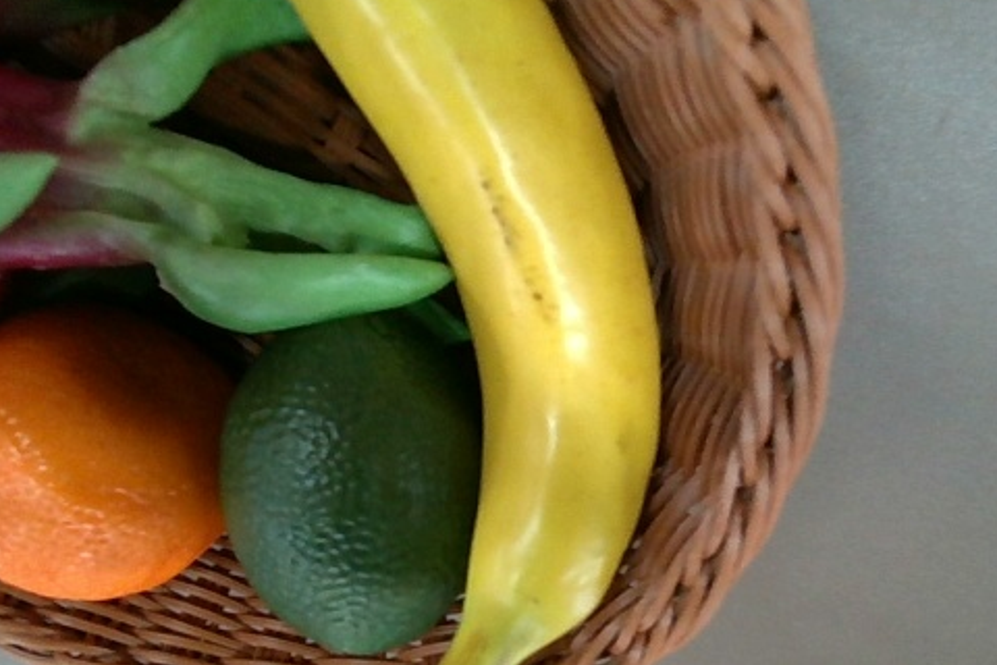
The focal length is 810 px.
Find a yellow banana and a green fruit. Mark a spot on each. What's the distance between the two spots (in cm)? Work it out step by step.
Yellow banana: at (441, 38), depth ~ 14.2 cm
Green fruit: at (352, 424), depth ~ 16.6 cm
Offset across the image ~ 7.2 cm
Depth offset = 16.6 - 14.2 = 2.4 cm
Total distance = sqrt(offset across the image**2 + depth offset**2) = sqrt(7.2**2 + 2.4**2) = 7.6 cm
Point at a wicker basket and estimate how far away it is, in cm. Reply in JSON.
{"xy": [690, 30], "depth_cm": 13.7}
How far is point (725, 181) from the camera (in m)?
0.149
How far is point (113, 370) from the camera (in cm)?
18.3
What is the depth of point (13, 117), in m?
0.155
